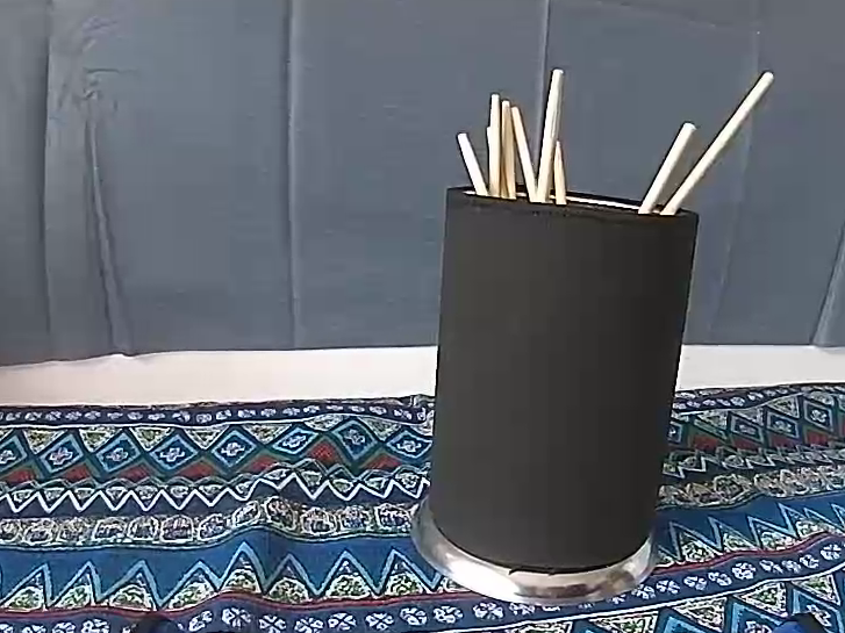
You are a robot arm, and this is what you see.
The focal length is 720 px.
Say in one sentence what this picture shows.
The picture shows a black cylinder filled with light wooden sticks, standing on a patterned cloth in front of a grey-blue backdrop.
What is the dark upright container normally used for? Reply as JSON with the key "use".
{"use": "holding upright items such as sticks or utensils"}
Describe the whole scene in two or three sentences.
A black cylindrical container with a shiny silver base holds several thin, pale wooden sticks. It stands on a blue cloth with zigzag and diamond patterns. Behind it hangs a plain grey-blue cloth with visible creases.
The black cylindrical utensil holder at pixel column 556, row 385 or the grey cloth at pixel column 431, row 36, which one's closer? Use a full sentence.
In this photo, of the grey cloth at pixel column 431, row 36 and the black cylindrical utensil holder at pixel column 556, row 385, the one closer to the camera is the black cylindrical utensil holder.
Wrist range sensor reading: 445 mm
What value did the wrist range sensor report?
The wrist range sensor reported 445 mm.
